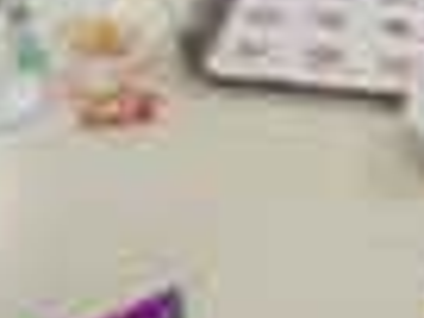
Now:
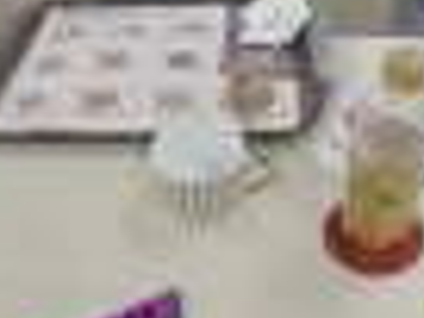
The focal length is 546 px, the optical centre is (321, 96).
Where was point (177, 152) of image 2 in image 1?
[422, 113]
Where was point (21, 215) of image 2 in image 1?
[259, 158]
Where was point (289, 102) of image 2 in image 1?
out of view
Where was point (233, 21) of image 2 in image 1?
out of view
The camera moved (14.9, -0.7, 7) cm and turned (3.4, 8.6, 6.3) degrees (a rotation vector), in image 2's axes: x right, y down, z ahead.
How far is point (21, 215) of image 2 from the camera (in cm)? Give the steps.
Same point in image 1: (259, 158)
Lens distortion: too large to triangulate
Depth: about 44.4 cm
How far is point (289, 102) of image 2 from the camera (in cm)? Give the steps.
Same point in image 1: out of view, so can't triangulate
Depth: about 59.2 cm
